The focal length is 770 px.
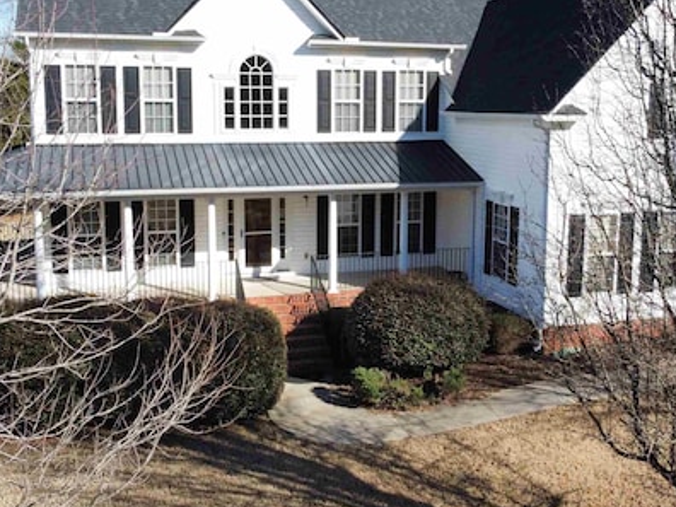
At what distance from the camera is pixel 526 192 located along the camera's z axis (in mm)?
17354

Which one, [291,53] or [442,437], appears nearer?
[442,437]

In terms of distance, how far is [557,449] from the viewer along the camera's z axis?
40.9 ft

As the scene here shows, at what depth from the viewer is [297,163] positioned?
62.9ft

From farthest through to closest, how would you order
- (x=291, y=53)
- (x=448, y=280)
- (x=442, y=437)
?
(x=291, y=53) → (x=448, y=280) → (x=442, y=437)

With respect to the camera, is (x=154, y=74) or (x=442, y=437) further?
(x=154, y=74)

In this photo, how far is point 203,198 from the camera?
19345 mm

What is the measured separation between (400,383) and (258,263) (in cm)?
725

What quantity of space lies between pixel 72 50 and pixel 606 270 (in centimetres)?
1356

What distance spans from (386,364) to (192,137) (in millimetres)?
8234

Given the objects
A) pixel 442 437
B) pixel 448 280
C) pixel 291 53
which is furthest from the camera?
pixel 291 53

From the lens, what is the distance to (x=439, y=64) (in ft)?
68.8

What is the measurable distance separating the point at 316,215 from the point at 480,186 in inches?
175

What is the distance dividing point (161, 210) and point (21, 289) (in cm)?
378

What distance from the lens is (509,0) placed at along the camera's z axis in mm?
21007

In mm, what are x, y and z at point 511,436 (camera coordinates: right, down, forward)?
(2909, 3054, 13002)

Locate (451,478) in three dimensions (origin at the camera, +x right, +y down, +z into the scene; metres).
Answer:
(1.68, 3.32, 11.47)

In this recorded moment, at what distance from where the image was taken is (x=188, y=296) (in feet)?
55.9

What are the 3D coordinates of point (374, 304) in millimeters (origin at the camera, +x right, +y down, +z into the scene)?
(723, 996, 15106)

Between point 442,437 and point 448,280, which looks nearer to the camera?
point 442,437

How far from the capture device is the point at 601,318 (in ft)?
26.4

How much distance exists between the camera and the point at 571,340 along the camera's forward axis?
54.6ft

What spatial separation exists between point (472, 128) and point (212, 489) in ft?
39.5
